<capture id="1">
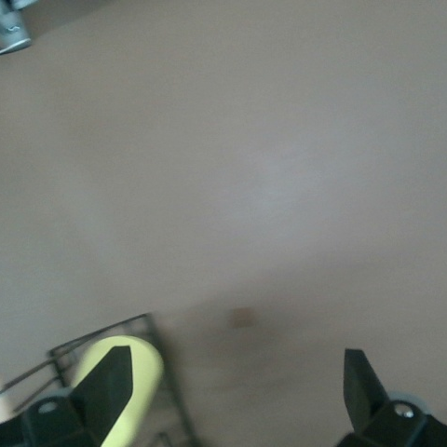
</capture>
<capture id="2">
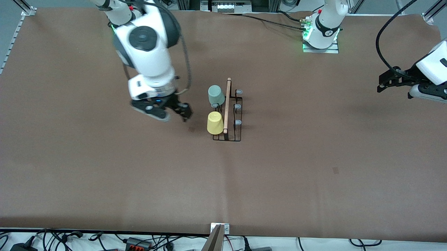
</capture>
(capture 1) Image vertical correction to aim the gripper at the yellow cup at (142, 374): Down.
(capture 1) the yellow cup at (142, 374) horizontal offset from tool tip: Left 104 mm.
